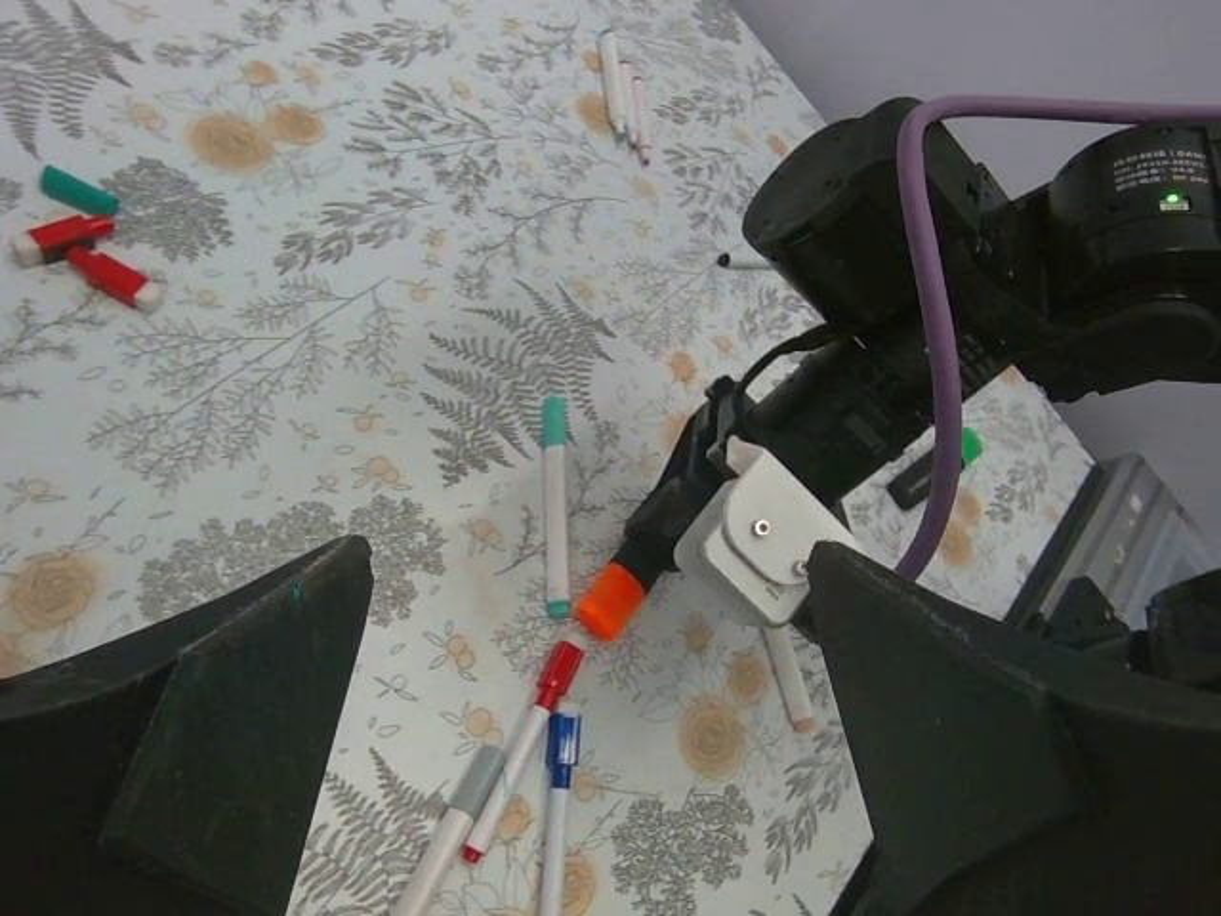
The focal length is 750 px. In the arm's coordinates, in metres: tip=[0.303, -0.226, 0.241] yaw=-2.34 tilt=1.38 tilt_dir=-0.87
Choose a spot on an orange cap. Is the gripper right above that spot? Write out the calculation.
Orange cap: pixel (613, 602)
Spot straight below the gripper: (366, 716)
Gap right in the picture ≈ 0.111 m
Gap up in the picture ≈ 0.061 m
Picture right, in the arm's axes = (cos(yaw), sin(yaw)) = (cos(-2.34), sin(-2.34)) = (-0.696, -0.718)
Picture up, in the arm's axes = (-sin(yaw), cos(yaw)) = (0.718, -0.696)
Move = gap right · picture right + gap up · picture up = 0.111 · (-0.696, -0.718) + 0.061 · (0.718, -0.696) = (-0.033, -0.122) m
New position = tip + move = (0.303, -0.226) + (-0.033, -0.122) = (0.270, -0.348) m
Length of the move = √((-0.033)² + (-0.122)²) = 0.126 m
Lined up (within 0.02 m)? 0.126 ≥ 0.02, so no
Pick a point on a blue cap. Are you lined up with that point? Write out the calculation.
Blue cap: pixel (565, 724)
Spot straight below the gripper: (366, 716)
Gap right in the picture ≈ 0.089 m
Gap up in the picture ≈ 0.001 m
Picture right, in the arm's axes = (cos(yaw), sin(yaw)) = (cos(-2.34), sin(-2.34)) = (-0.696, -0.718)
Picture up, in the arm's axes = (-sin(yaw), cos(yaw)) = (0.718, -0.696)
Move = gap right · picture right + gap up · picture up = 0.089 · (-0.696, -0.718) + 0.001 · (0.718, -0.696) = (-0.061, -0.065) m
New position = tip + move = (0.303, -0.226) + (-0.061, -0.065) = (0.242, -0.291) m
Length of the move = √((-0.061)² + (-0.065)²) = 0.089 m
Lined up (within 0.02 m)? 0.089 ≥ 0.02, so no
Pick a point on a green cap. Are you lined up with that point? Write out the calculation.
Green cap: pixel (62, 186)
Spot straight below the gripper: (366, 716)
Gap right in the picture ≈ -0.177 m
Gap up in the picture ≈ 0.223 m
Picture right, in the arm's axes = (cos(yaw), sin(yaw)) = (cos(-2.34), sin(-2.34)) = (-0.696, -0.718)
Picture up, in the arm's axes = (-sin(yaw), cos(yaw)) = (0.718, -0.696)
Move = gap right · picture right + gap up · picture up = -0.177 · (-0.696, -0.718) + 0.223 · (0.718, -0.696) = (0.283, -0.028) m
New position = tip + move = (0.303, -0.226) + (0.283, -0.028) = (0.586, -0.254) m
Length of the move = √(0.283² + (-0.028)²) = 0.284 m
Lined up (within 0.02 m)? 0.284 ≥ 0.02, so no
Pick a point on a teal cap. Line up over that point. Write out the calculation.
Teal cap: pixel (554, 409)
Spot straight below the gripper: (366, 716)
Gap right in the picture ≈ 0.077 m
Gap up in the picture ≈ 0.169 m
Picture right, in the arm's axes = (cos(yaw), sin(yaw)) = (cos(-2.34), sin(-2.34)) = (-0.696, -0.718)
Picture up, in the arm's axes = (-sin(yaw), cos(yaw)) = (0.718, -0.696)
Move = gap right · picture right + gap up · picture up = 0.077 · (-0.696, -0.718) + 0.169 · (0.718, -0.696) = (0.068, -0.173) m
New position = tip + move = (0.303, -0.226) + (0.068, -0.173) = (0.371, -0.399) m
Length of the move = √(0.068² + (-0.173)²) = 0.186 m
Lined up to begin with (within 0.02 m)? 0.186 ≥ 0.02, so no
